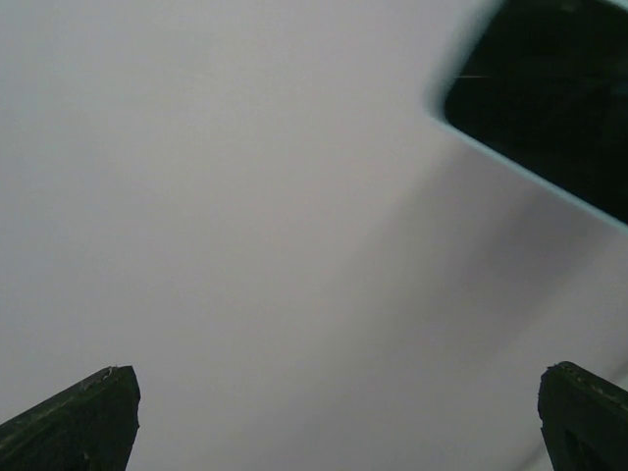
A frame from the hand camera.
[request] What is the Euclidean distance between the surface at [205, 124] and the surface at [558, 145], in cm? Roughly is fine.
[reply] 33 centimeters
[request] Compute the depth of the surface at [205, 124] in camera coordinates. I need it in cm. Roughly is fine.
[reply] 43 centimeters
[request] Quick one: depth of the surface at [67, 344], in cm? Roughly is fine.
[reply] 47 centimeters
[request] What is the Euclidean distance between the surface at [228, 35] and the surface at [114, 135], in cm? Roughly is fine.
[reply] 15 centimeters
[request] Need depth of the surface at [228, 35] from the camera. I need it in cm. Roughly is fine.
[reply] 41 centimeters
